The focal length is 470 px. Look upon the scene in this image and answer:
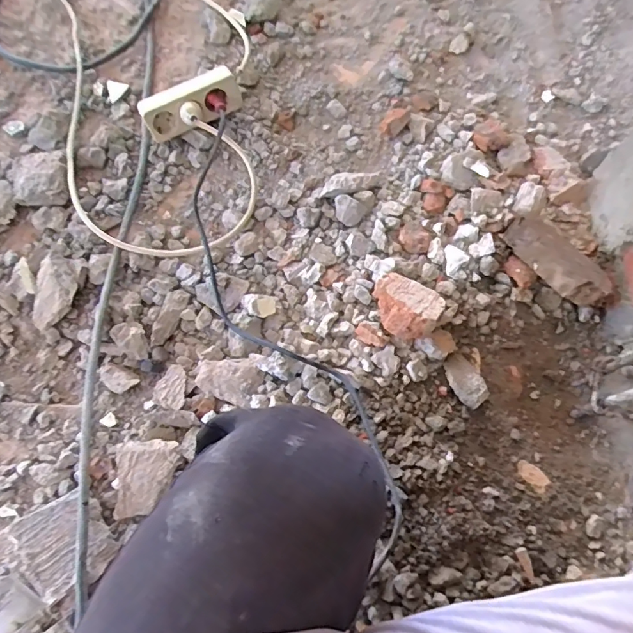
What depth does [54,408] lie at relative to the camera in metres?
0.641

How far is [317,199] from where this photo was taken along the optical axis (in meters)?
0.740

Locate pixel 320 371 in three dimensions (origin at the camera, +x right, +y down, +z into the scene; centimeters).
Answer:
(0.6, 7.4, 63.3)

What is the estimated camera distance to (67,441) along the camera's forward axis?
614mm

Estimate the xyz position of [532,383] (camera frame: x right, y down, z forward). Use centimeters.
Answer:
(31.6, 9.9, 68.8)

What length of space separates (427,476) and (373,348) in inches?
7.05

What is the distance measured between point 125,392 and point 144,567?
40.3cm

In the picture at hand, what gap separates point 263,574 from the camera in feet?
0.786

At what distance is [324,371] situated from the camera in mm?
634

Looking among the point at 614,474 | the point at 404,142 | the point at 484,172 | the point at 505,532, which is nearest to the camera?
the point at 505,532

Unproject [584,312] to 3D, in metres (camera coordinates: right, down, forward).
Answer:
(0.387, -0.005, 0.682)

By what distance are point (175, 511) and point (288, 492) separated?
0.078 m

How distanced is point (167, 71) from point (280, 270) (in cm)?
43.6

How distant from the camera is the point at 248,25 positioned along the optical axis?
2.817ft

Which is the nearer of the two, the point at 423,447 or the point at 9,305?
the point at 423,447

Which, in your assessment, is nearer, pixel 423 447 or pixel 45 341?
pixel 423 447

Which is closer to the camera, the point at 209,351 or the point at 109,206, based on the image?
the point at 209,351

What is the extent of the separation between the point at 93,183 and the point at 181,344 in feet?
0.988

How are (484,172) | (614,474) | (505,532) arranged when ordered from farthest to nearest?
1. (484,172)
2. (614,474)
3. (505,532)

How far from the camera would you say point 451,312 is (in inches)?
26.08

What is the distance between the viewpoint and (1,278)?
692 millimetres

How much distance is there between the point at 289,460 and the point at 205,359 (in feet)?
1.314

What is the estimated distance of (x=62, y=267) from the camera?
670mm
